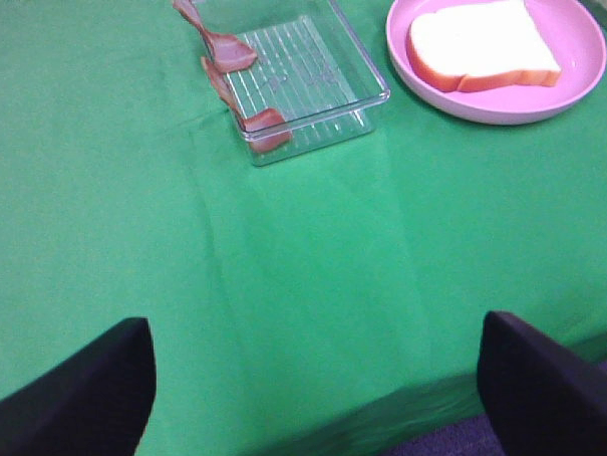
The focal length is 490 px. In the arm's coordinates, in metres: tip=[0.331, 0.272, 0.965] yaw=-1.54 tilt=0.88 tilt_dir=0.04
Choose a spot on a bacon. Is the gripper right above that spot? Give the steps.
Bacon: pixel (233, 55)
Spot straight below the gripper: (308, 447)
Gap right in the image ≈ -0.081 m
Gap up in the image ≈ 0.361 m
Image right, in the arm's axes = (cos(yaw), sin(yaw)) = (cos(-1.54), sin(-1.54)) = (0.031, -1.000)
Image up, in the arm's axes = (-sin(yaw), cos(yaw)) = (1.000, 0.031)
Move = gap right × image right + gap up × image up = -0.081 × (0.031, -1.000) + 0.361 × (1.000, 0.031) = (0.358, 0.092) m
Goal = tip + move = (0.331, 0.272) + (0.358, 0.092) = (0.689, 0.364) m
Length of the move = √(0.358² + 0.092²) = 0.370 m
Lined up (within 0.02 m)? 0.370 ≥ 0.02, so no
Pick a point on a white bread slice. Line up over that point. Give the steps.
White bread slice: pixel (474, 47)
Spot straight below the gripper: (308, 447)
Gap right in the image ≈ 0.155 m
Gap up in the image ≈ 0.349 m
Image right, in the arm's axes = (cos(yaw), sin(yaw)) = (cos(-1.54), sin(-1.54)) = (0.031, -1.000)
Image up, in the arm's axes = (-sin(yaw), cos(yaw)) = (1.000, 0.031)
Move = gap right × image right + gap up × image up = 0.155 × (0.031, -1.000) + 0.349 × (1.000, 0.031) = (0.354, -0.144) m
Goal = tip + move = (0.331, 0.272) + (0.354, -0.144) = (0.685, 0.128) m
Length of the move = √(0.354² + (-0.144)²) = 0.382 m
Lined up to begin with (within 0.02 m)? 0.382 ≥ 0.02, so no
